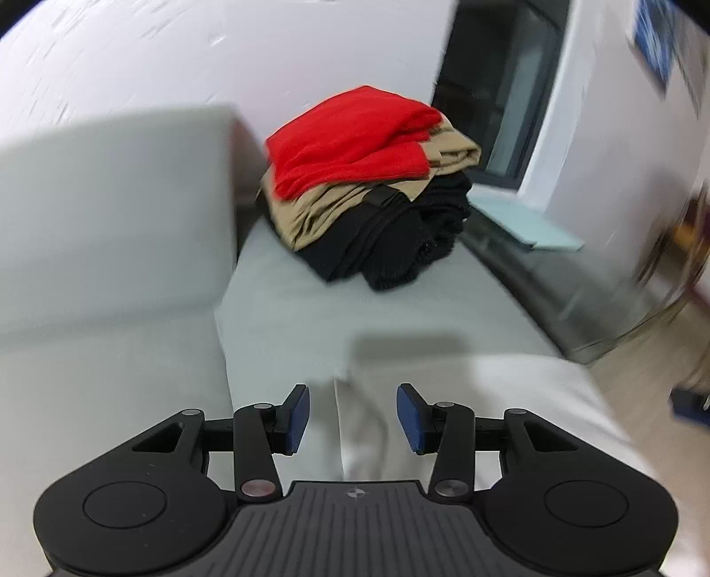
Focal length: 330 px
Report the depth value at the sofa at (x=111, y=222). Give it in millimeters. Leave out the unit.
287

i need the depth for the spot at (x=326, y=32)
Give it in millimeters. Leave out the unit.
358

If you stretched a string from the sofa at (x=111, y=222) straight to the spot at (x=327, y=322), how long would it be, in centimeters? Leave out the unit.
27.6

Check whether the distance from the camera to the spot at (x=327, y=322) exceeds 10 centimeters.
yep

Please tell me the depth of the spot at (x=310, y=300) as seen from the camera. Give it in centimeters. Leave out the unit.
29.4

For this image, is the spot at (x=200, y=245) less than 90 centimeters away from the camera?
yep

